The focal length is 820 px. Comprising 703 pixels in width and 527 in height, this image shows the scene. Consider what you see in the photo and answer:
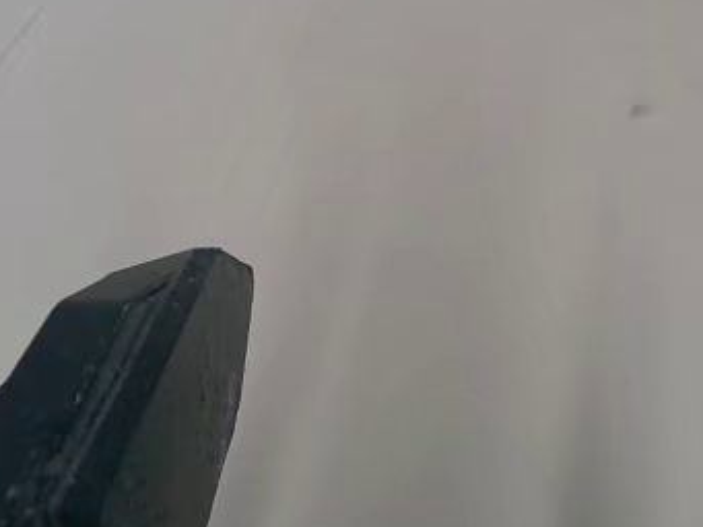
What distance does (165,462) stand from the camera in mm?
72

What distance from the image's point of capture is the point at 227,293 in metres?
0.094

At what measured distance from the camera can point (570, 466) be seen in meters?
0.194

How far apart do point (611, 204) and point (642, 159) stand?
20 millimetres

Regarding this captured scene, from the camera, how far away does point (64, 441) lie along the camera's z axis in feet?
0.206

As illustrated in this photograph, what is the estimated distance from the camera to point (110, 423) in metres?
0.064

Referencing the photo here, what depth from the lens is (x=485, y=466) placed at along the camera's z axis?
198mm

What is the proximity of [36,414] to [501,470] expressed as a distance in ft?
0.491

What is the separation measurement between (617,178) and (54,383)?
204mm

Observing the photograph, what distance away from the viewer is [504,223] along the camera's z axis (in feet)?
0.785

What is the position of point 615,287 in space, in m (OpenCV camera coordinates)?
(0.073, 0.007, 0.219)

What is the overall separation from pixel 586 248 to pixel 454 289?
0.131 ft

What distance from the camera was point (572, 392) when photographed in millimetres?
205

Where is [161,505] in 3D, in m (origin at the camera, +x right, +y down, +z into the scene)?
(-0.016, 0.020, 0.072)

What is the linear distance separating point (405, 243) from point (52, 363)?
177 mm

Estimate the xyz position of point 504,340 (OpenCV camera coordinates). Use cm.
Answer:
(4.1, 2.1, 21.7)

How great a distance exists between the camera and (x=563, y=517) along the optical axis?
187mm
